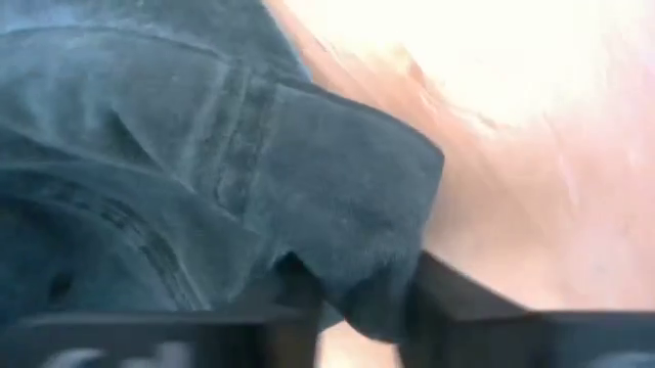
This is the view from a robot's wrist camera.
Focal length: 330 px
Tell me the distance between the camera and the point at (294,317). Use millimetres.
~51 mm

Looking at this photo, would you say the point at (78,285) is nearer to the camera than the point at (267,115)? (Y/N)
N

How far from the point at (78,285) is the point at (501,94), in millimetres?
~180 mm

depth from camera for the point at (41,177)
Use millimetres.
~125 mm

